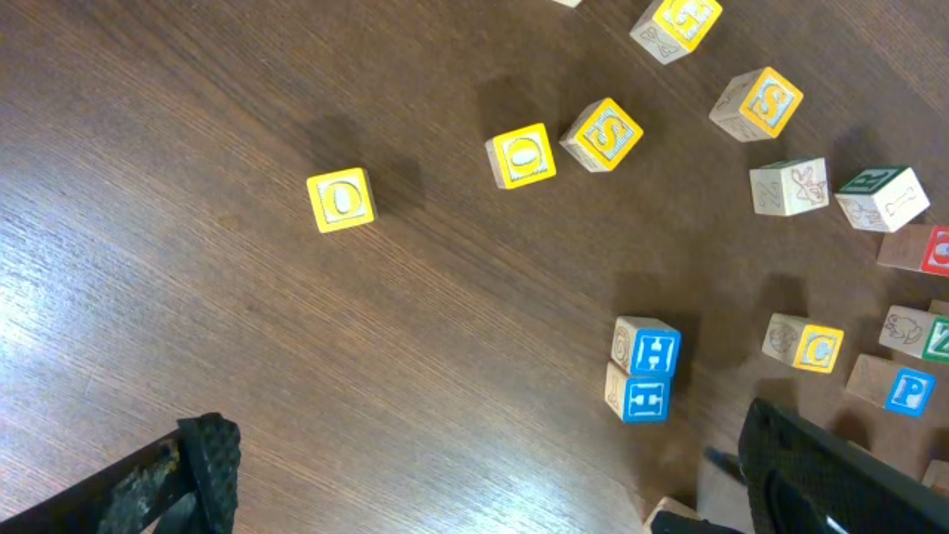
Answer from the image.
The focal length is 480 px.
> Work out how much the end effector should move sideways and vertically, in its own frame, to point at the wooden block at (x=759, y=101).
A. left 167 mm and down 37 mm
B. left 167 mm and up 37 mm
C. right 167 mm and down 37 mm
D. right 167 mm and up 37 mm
D. right 167 mm and up 37 mm
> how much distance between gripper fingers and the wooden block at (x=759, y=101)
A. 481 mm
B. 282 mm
B. 282 mm
